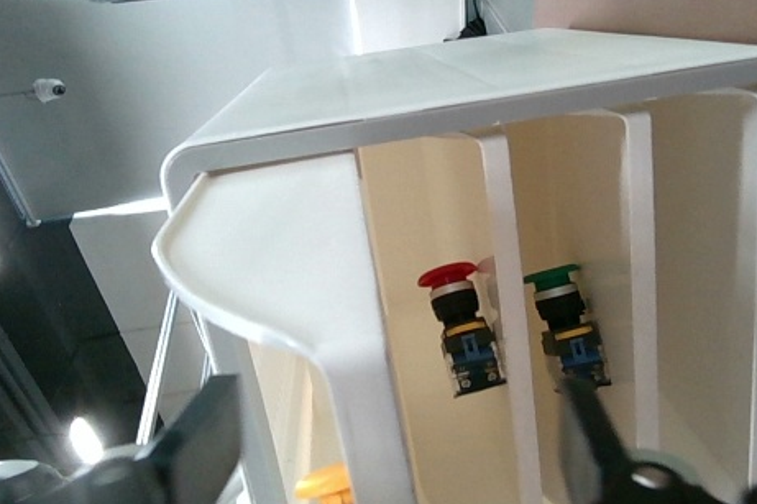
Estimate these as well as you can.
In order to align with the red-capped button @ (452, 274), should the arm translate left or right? Hmm, right.
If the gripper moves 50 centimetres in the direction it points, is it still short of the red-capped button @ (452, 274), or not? Nope.
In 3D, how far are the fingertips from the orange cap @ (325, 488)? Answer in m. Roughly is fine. Looks like 0.08 metres.
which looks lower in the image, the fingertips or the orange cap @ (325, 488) In the image, the orange cap @ (325, 488) appears lower than the fingertips.
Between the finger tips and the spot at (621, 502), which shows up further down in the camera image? In the camera image, the spot at (621, 502) appears further down.
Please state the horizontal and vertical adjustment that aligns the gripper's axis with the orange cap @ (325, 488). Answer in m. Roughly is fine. You'd move 0.03 metres to the left and 0.05 metres down.
